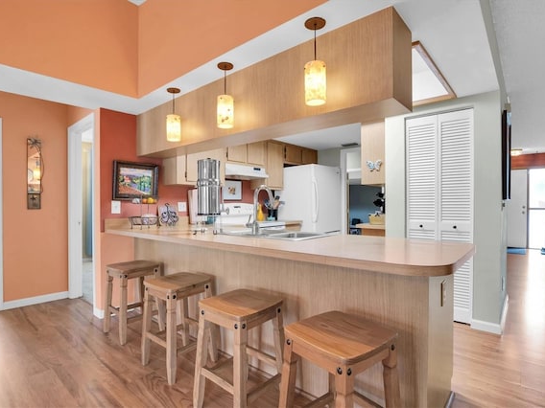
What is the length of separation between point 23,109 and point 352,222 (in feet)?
19.0

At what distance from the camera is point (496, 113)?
9.00 feet

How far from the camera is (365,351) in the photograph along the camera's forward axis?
45.9 inches

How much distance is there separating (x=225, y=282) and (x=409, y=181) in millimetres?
2103

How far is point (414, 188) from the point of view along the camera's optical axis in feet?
10.5

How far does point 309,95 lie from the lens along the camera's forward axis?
1732 mm

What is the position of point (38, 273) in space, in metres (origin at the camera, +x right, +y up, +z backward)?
(-2.71, -0.81, -3.62)

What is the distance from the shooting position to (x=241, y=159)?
444cm

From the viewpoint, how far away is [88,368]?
215 centimetres

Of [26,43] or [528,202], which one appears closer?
[26,43]

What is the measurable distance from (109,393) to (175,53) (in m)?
2.43

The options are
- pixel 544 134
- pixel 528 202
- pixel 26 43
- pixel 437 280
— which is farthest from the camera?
pixel 528 202

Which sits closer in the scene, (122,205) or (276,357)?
(276,357)

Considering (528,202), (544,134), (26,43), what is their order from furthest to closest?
(528,202)
(544,134)
(26,43)

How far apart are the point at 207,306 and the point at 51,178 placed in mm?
3191

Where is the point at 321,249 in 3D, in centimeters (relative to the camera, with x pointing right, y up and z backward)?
(24, -23, -158)

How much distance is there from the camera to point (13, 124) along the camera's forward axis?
11.4 ft

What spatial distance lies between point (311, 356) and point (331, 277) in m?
0.56

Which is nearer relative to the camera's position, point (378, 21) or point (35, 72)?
point (378, 21)

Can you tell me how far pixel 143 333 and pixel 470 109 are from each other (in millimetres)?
3258

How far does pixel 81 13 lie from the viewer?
2549 mm

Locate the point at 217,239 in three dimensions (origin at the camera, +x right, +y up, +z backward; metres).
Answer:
(-0.36, -0.24, -2.07)

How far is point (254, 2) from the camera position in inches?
76.3
